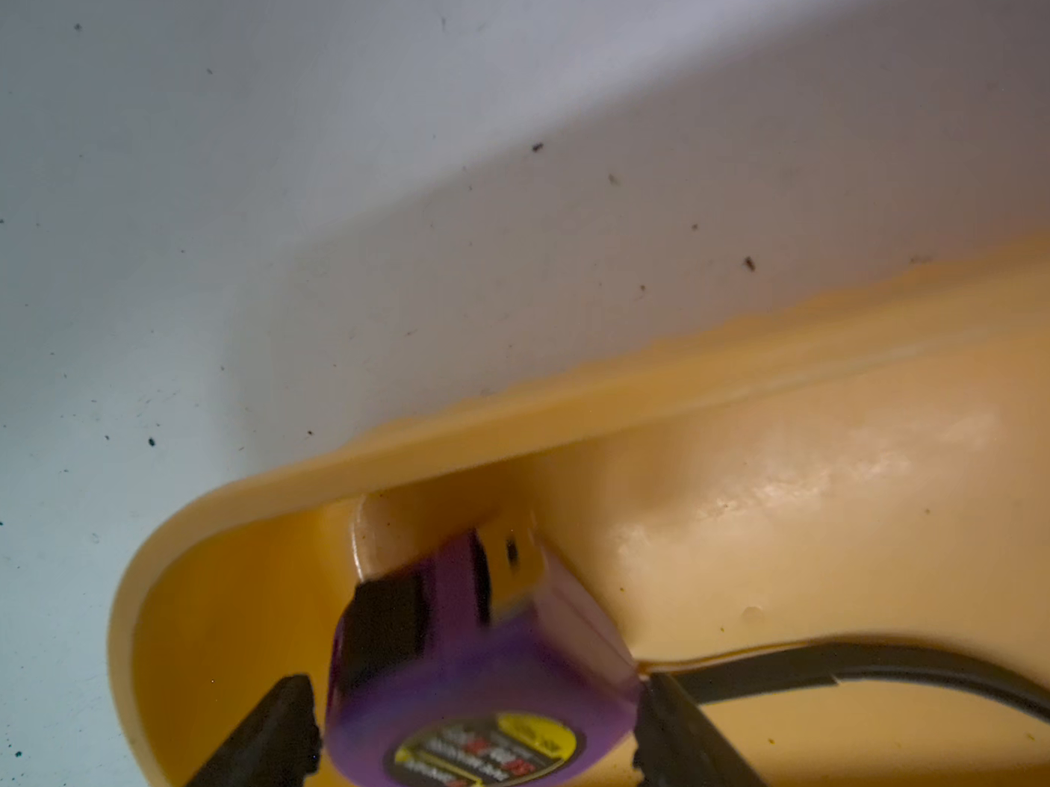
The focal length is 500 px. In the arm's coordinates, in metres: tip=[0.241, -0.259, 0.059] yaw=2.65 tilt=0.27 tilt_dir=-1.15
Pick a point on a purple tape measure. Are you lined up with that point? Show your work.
Purple tape measure: at (467, 694)
Spot straight below the gripper: (480, 691)
Offset right in the picture ≈ -0.002 m
Offset up in the picture ≈ -0.001 m
Picture right, in the arm's axes = (cos(yaw), sin(yaw)) = (cos(2.65), sin(2.65)) = (-0.882, 0.472)
Picture up, in the arm's axes = (-sin(yaw), cos(yaw)) = (-0.472, -0.882)
Move = offset right × picture right + offset up × picture up = -0.002 × (-0.882, 0.472) + (-0.001) × (-0.472, -0.882) = (0.002, 0.000) m
Target = tip + move = (0.241, -0.259) + (0.002, 0.000) = (0.243, -0.259) m
Distance to move = √(0.002² + 0.000²) = 0.002 m
Lined up (within 0.02 m)? 0.002 < 0.02, so yes
